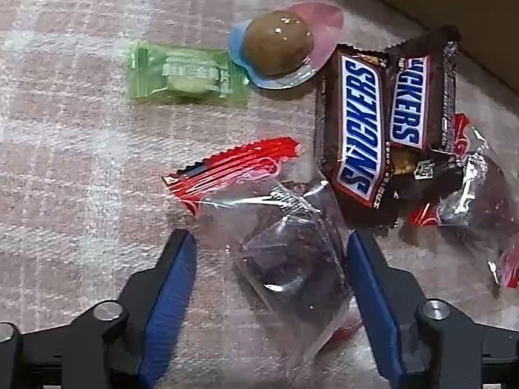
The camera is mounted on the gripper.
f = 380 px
Is the breadth of the brown ball candy smaller than 0.013m?
No

